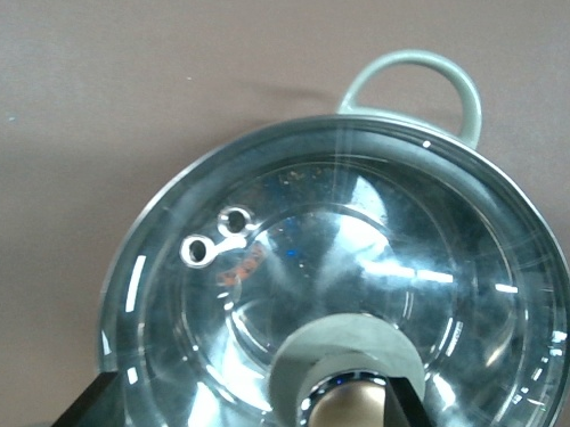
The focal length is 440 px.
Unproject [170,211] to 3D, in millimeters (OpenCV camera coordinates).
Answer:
(-54, -1, 208)

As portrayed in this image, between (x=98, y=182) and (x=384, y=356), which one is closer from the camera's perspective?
(x=384, y=356)

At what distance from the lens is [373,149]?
21.2 centimetres

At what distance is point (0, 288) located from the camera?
34.1cm

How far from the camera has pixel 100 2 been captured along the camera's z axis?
0.317 m

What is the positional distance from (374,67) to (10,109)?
269mm

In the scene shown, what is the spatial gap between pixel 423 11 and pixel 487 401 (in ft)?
0.875

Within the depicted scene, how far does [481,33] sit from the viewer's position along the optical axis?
33.0 centimetres

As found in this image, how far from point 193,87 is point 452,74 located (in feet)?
0.619

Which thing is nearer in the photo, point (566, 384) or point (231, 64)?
point (566, 384)

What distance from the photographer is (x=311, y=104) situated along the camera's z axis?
13.06 inches

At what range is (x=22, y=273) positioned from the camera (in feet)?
1.116

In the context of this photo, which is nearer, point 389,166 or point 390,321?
point 389,166

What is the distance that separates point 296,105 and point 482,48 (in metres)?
0.144

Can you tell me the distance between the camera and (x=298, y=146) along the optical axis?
21.0cm

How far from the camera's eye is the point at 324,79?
330 mm

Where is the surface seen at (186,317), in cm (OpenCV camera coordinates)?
(-5.7, 6.0, 25.4)
